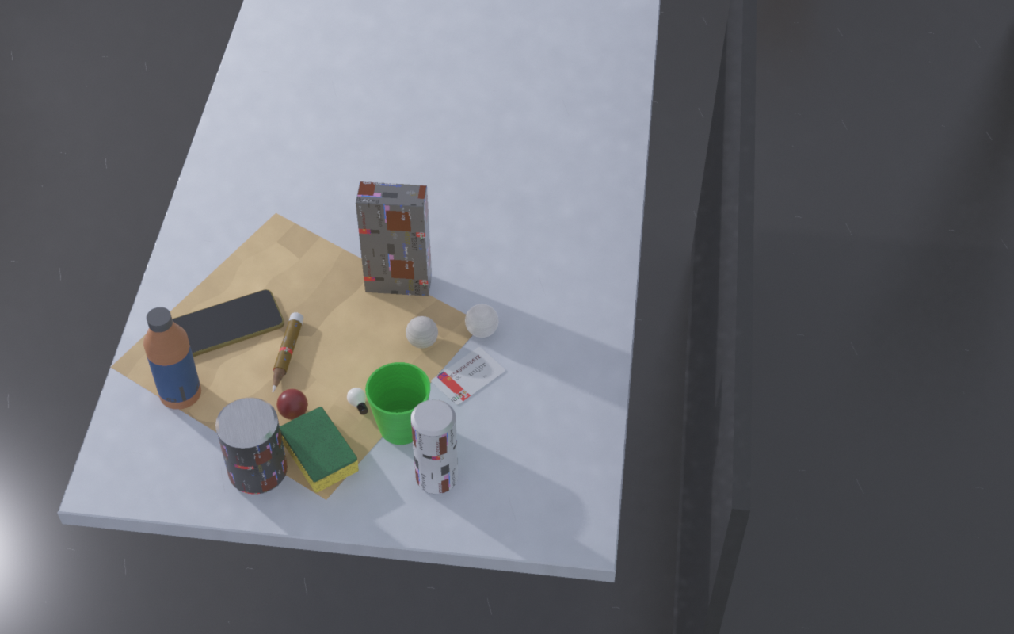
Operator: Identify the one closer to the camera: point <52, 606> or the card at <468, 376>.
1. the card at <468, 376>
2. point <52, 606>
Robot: 1. the card at <468, 376>
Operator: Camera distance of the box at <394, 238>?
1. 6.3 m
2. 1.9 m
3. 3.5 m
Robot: 2. 1.9 m
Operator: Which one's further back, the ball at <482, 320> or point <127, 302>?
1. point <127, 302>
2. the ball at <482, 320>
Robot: 1. point <127, 302>
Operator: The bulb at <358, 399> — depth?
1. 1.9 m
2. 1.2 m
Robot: 1. 1.9 m
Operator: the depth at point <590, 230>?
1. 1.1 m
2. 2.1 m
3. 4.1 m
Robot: 2. 2.1 m
